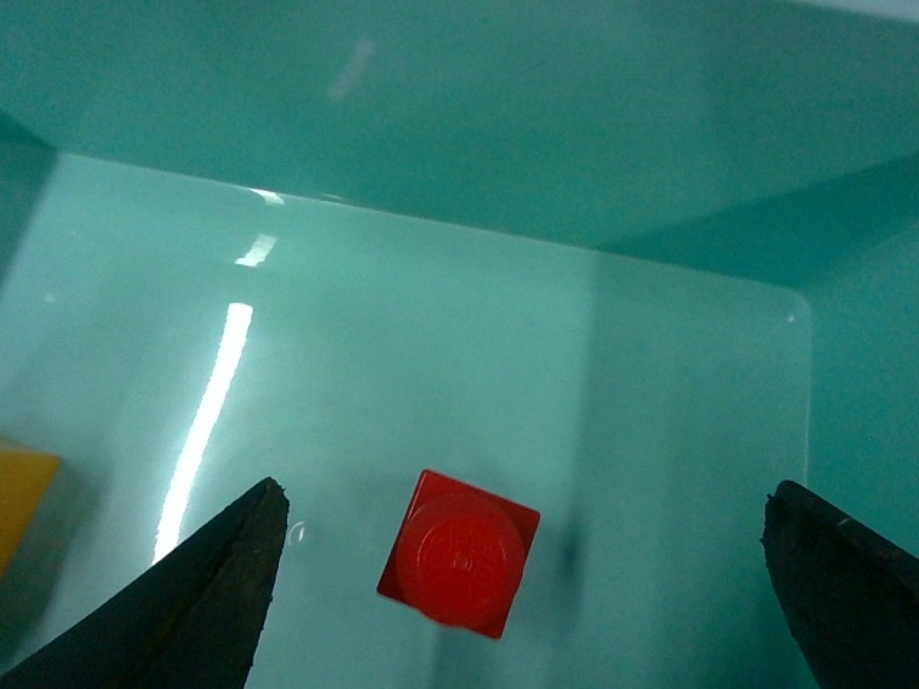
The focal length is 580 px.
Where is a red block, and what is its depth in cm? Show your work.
Location: (460, 551)
Edges: (397, 532), (519, 579)
Apparent size = sqrt((519 - 397)^2 + (579 - 532)^2) = 131 px
Actual size ≈ 2.8 cm
Distance from the camera = focal length * actual size / apparent size = 580 * 2.8 / 131 = 12.4 cm
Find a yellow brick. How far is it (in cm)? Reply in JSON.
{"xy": [26, 494], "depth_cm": 16.5}
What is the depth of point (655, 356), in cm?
18.6
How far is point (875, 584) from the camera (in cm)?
7.8
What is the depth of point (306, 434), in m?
0.178
